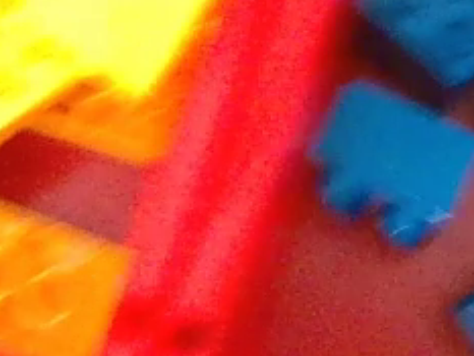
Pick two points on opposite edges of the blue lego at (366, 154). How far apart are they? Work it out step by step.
Real size: about 3.2 cm
Edges: (319, 130), (456, 199)
Size in the image = sqrt((456 - 319)^2 + (199 - 130)^2) = 153 px
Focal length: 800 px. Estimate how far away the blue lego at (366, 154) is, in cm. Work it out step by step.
Depth = focal length * real size / size in the image = 800 * 3.2 / 153 = 16.7 cm
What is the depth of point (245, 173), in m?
0.144
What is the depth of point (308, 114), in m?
0.161
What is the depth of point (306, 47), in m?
0.148
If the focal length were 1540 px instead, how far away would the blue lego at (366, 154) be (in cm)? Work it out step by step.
Depth = focal length * real size / size in the image = 1540 * 3.2 / 153 = 32.2 cm
